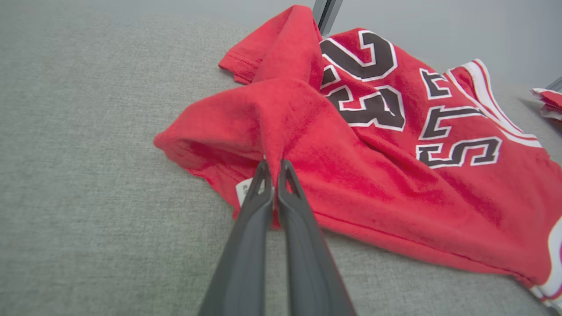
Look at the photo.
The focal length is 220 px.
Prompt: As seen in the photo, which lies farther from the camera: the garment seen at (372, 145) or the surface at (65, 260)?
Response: the garment seen at (372, 145)

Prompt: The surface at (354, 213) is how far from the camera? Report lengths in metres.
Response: 0.127 metres

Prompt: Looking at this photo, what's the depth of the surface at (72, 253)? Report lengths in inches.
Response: 3.9 inches

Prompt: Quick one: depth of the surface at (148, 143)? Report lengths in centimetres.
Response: 14.2 centimetres

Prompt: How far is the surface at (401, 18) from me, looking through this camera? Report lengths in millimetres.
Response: 594 millimetres

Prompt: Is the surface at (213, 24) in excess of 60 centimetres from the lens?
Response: no

